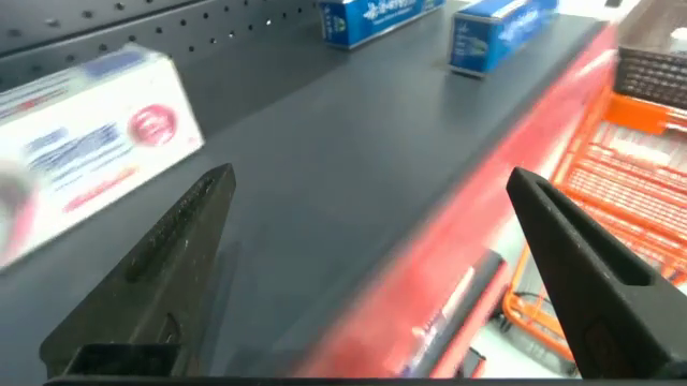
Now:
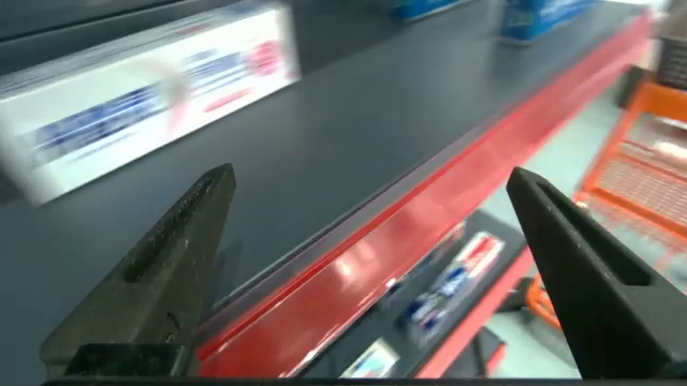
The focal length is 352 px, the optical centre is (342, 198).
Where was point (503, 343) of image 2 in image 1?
[483, 358]
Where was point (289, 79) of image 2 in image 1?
[190, 147]
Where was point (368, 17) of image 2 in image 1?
[301, 46]
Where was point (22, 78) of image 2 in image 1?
out of view
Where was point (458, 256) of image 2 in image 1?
hidden
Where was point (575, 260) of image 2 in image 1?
on the gripper
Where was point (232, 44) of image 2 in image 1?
[99, 116]
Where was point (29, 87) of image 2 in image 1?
out of view
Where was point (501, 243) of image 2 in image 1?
[473, 267]
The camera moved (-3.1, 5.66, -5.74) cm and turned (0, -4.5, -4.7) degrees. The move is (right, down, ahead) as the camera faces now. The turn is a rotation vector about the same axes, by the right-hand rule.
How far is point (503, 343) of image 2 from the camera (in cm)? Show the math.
Same point in image 1: (483, 358)
Lens distortion: small
With the camera's turn undone = (483, 358) rotated by (0, 4.5, 4.7) degrees = (502, 376)
Shift in y = 376 - 343 = 33 px
Pixels from centre = 376 - 198 = 178 px
Depth = (focal length · move down - pixels from centre · move ahead) / shift = (352 · 5.66 - 178 · (-5.74)) / 33 = (1992.32 - (-1021.72)) / 33 = 3014.04 / 33 = 91.3 cm
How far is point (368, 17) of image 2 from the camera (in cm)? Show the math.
Same point in image 1: (301, 46)
Lens distortion: small
With the camera's turn undone = (301, 46) rotated by (0, 4.5, 4.7) degrees = (341, 45)
Shift in y = 45 - 17 = 28 px
Pixels from centre = 45 - 198 = -153 px
Depth = (focal length · move down - pixels from centre · move ahead) / shift = (352 · 5.66 - (-153) · (-5.74)) / 28 = (1992.32 - 878.22) / 28 = 1114.1 / 28 = 39.8 cm
